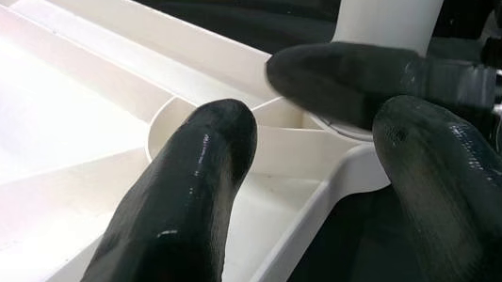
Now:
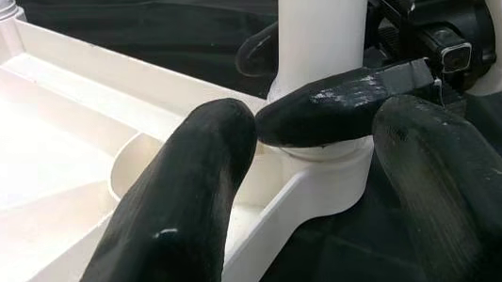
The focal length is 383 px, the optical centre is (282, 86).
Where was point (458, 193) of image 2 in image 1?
on the gripper
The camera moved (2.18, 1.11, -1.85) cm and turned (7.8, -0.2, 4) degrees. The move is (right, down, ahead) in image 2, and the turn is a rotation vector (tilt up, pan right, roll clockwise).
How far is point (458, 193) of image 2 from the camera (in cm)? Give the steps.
Match in image 1: it moves with the camera, so can't triangulate
Depth by eye ≈ 6.1 cm
